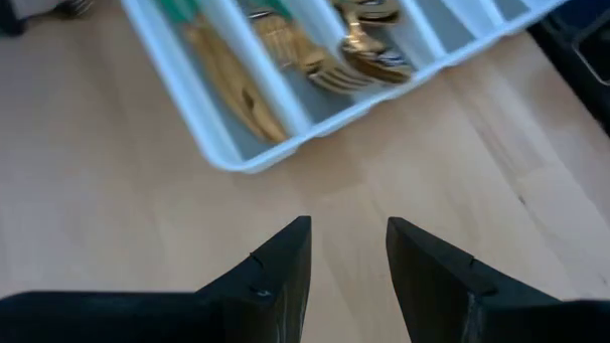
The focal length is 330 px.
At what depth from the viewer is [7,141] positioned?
9.04 inches

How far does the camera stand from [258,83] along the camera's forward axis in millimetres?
238

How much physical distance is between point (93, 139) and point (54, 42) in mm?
94

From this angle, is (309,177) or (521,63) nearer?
(309,177)

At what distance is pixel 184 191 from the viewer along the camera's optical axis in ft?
0.728

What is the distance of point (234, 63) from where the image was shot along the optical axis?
0.798 ft

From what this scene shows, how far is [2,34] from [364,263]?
1.070ft

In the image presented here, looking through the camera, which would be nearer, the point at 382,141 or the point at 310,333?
the point at 310,333

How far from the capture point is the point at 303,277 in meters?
0.088

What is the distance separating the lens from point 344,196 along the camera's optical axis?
0.735 feet

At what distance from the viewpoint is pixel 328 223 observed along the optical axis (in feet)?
0.715

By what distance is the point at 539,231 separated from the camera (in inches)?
8.66

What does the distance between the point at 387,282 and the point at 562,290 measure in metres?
0.116

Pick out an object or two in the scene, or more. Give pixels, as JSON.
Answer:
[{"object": "tray", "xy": [248, 160]}]

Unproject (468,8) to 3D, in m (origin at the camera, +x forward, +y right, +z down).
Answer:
(0.264, 0.134, -0.134)

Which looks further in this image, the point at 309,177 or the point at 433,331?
the point at 309,177

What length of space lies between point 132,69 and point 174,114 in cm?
5.3

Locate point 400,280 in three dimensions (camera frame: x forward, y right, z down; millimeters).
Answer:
(89, 26, 30)
